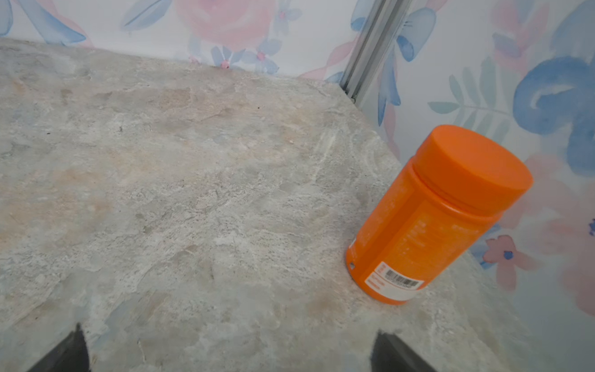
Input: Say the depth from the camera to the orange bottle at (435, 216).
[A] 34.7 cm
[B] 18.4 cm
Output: [B] 18.4 cm
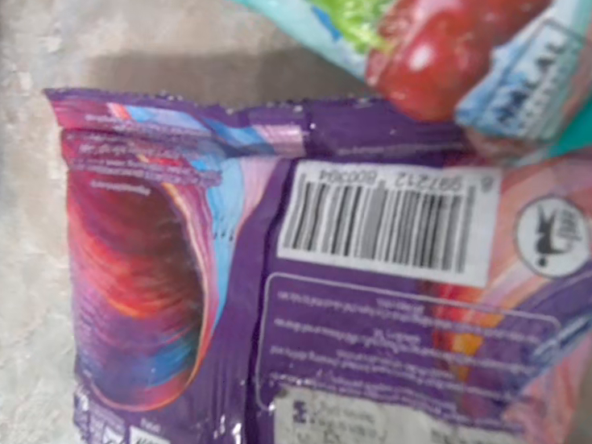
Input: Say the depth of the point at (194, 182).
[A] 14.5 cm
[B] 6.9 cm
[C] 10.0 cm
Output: [C] 10.0 cm
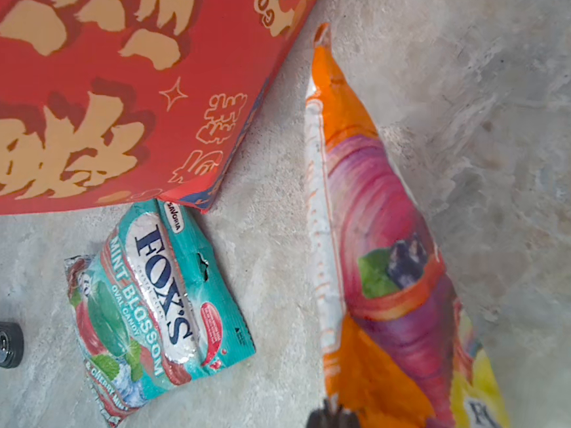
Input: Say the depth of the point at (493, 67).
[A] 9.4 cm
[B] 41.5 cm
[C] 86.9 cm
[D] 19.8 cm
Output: [D] 19.8 cm
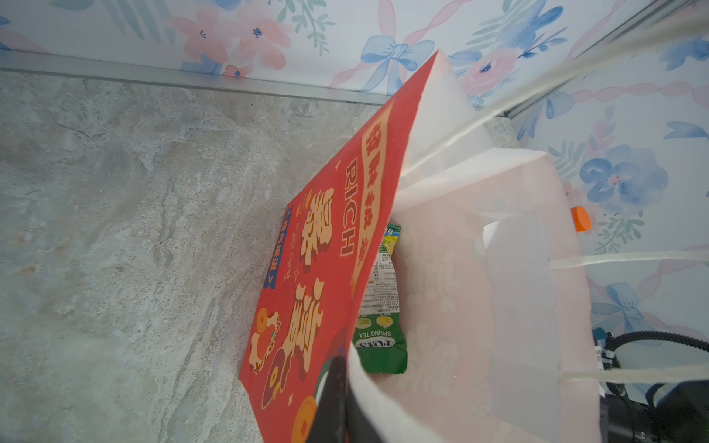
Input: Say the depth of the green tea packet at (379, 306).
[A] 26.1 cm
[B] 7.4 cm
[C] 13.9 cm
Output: [A] 26.1 cm
